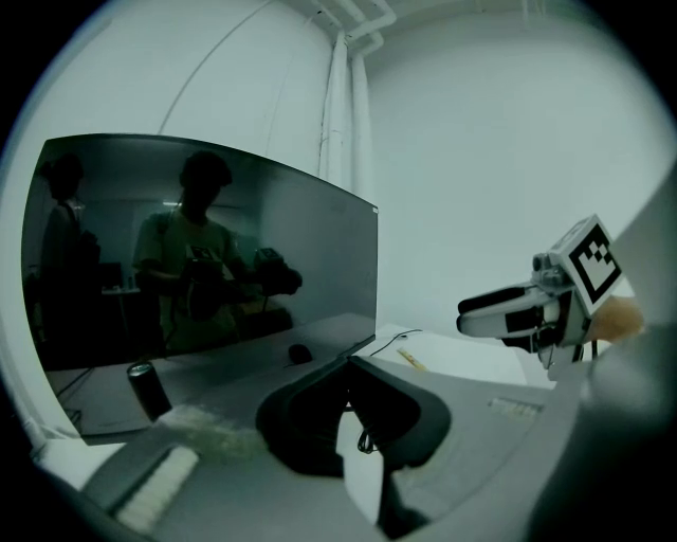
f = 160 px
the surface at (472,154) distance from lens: 506 mm.
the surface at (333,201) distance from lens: 281 mm.
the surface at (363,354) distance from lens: 513 mm.
